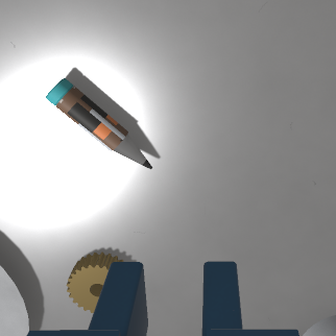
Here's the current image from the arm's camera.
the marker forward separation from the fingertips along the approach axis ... 16.1 cm
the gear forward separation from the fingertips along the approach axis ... 16.4 cm
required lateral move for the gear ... Left
